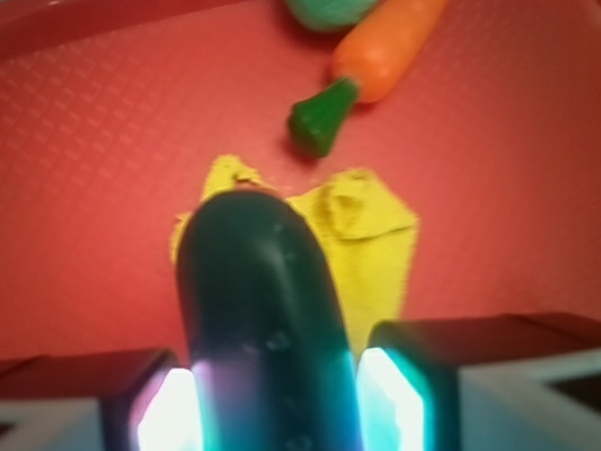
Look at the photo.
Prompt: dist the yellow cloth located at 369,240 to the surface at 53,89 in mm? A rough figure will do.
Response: 146 mm.

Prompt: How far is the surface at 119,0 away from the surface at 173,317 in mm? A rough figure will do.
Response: 132 mm.

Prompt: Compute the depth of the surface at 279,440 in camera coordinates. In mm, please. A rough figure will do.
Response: 78 mm.

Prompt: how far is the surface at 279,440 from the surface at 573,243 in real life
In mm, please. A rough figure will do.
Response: 178 mm.

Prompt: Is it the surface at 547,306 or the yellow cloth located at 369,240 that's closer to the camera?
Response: The yellow cloth located at 369,240.

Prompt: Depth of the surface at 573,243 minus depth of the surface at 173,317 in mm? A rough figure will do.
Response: 35 mm.

